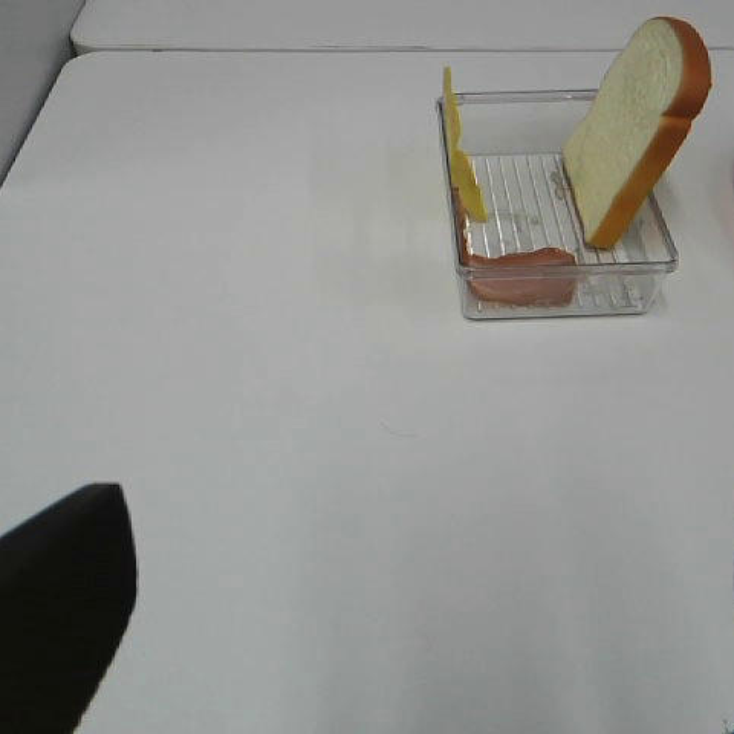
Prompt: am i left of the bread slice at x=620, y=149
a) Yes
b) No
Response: a) Yes

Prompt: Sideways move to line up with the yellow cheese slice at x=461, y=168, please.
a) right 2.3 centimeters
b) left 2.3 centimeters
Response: a) right 2.3 centimeters

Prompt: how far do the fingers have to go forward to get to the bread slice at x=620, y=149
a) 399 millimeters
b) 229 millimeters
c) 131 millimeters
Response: a) 399 millimeters

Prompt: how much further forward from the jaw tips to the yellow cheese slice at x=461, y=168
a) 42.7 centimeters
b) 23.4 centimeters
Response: a) 42.7 centimeters

